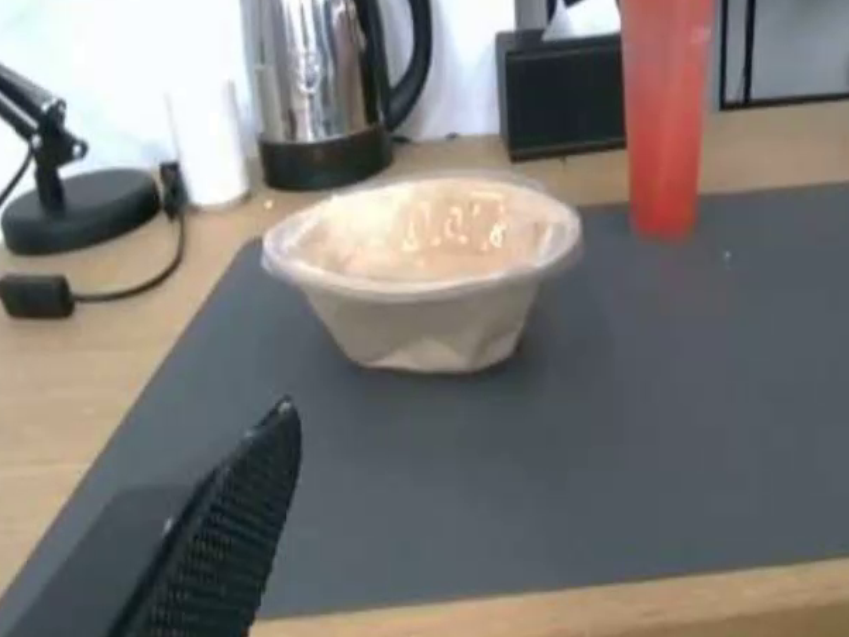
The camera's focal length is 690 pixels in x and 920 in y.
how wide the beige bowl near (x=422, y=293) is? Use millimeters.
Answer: 173 mm.
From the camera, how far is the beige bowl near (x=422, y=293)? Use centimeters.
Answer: 38.4 cm.
